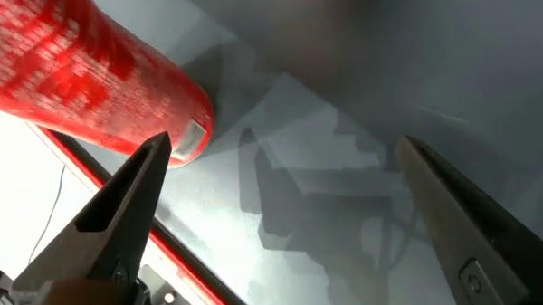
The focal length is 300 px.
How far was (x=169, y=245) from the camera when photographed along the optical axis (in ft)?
0.69

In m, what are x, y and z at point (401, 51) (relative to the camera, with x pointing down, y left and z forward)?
(-0.074, -0.095, 0.218)

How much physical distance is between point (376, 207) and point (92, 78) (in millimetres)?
177

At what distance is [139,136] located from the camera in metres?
0.15

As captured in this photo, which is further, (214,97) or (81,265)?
(214,97)

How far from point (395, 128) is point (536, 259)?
0.15 m

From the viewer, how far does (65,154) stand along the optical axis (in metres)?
0.23

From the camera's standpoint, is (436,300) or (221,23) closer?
(436,300)

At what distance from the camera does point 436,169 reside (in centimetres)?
9.8

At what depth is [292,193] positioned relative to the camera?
0.677ft

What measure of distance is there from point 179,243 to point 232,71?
134 mm

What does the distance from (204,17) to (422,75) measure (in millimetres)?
174

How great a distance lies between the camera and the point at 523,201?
0.635 ft

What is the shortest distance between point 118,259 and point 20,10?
78mm

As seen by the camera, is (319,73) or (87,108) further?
(319,73)

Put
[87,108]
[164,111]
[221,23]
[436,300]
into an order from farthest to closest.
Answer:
[221,23] > [436,300] > [164,111] > [87,108]

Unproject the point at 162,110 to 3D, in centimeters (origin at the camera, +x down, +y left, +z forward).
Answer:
(-2.1, 5.6, 15.1)

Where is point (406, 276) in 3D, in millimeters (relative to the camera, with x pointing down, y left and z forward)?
(79, -86, 190)

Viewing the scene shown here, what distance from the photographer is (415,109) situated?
0.21 meters

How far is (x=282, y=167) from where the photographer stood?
21.0cm

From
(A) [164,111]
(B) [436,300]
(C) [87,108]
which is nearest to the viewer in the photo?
(C) [87,108]

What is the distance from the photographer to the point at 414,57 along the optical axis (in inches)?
8.53

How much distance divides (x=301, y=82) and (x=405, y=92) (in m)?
0.07
